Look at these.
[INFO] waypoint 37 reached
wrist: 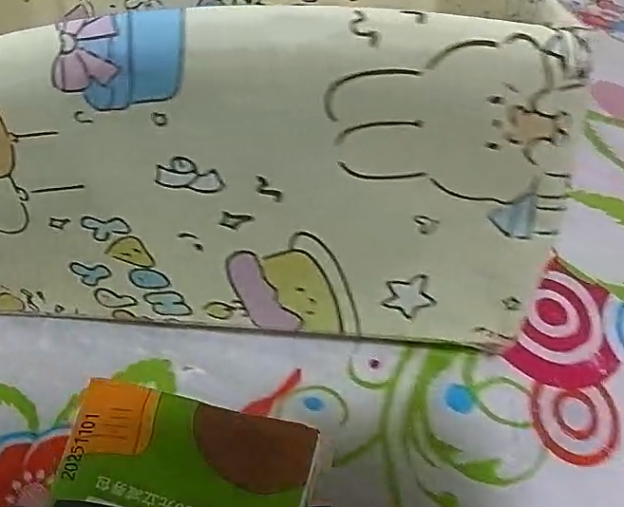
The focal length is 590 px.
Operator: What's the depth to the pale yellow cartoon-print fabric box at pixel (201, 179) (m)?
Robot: 0.126 m
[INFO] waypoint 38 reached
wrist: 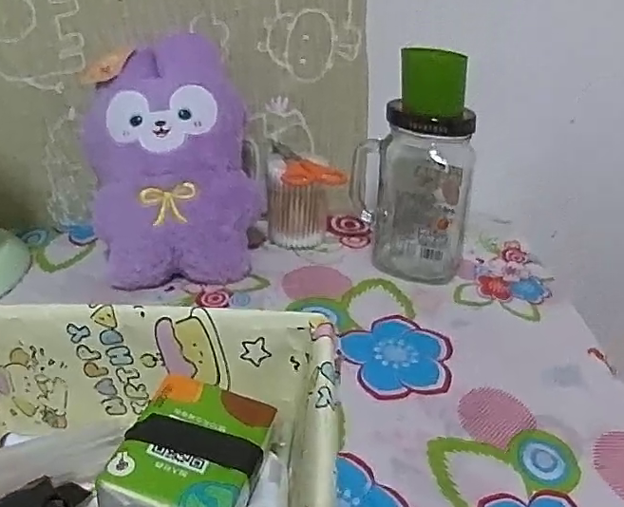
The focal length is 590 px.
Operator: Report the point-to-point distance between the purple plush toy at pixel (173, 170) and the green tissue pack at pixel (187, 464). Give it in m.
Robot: 0.289 m
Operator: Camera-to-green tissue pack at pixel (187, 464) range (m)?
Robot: 0.203 m
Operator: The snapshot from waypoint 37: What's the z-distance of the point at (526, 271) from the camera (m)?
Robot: 0.142 m
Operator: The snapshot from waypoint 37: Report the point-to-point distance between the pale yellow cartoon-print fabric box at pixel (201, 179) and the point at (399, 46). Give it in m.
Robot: 0.052 m
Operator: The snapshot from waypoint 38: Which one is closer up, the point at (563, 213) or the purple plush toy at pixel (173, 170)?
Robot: the purple plush toy at pixel (173, 170)
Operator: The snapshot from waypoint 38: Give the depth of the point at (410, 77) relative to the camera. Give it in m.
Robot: 0.433 m
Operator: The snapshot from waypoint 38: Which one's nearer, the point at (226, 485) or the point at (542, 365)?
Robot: the point at (226, 485)
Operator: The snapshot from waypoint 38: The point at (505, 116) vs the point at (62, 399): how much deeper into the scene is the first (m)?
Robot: 0.305 m
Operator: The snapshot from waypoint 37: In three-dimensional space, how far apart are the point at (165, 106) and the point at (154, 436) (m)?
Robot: 0.066 m
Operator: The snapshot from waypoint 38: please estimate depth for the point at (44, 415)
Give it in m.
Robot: 0.277 m
